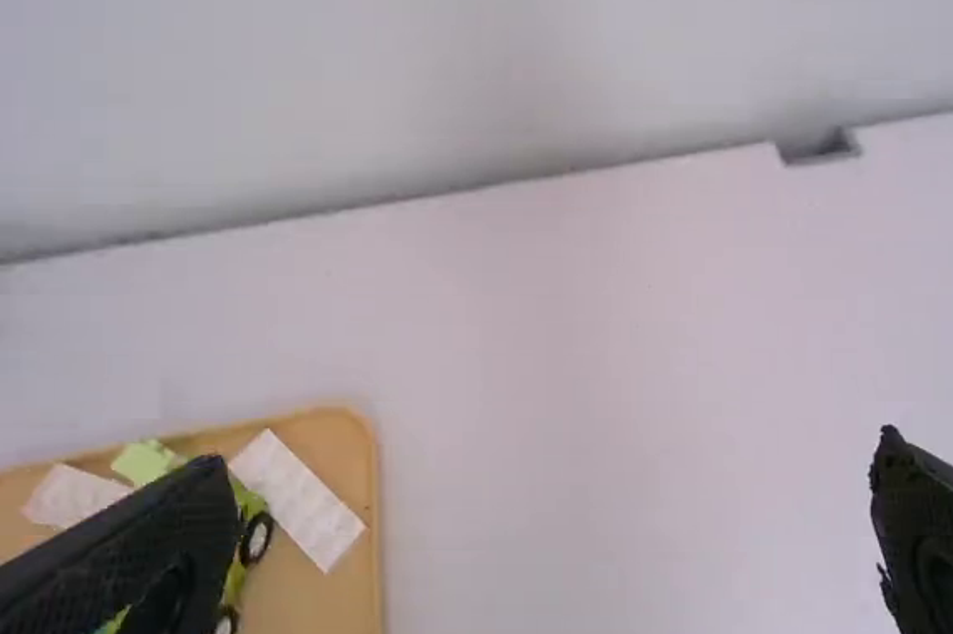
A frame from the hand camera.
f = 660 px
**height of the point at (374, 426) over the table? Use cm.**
0.0

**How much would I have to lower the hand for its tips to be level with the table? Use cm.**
30.3

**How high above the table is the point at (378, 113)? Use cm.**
7.2

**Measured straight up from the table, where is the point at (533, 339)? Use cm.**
0.0

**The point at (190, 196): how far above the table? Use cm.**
1.8

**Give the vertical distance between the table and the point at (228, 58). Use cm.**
13.8

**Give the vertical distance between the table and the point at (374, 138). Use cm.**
4.9

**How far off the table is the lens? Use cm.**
39.9

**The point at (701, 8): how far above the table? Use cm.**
12.0

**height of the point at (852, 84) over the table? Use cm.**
2.8

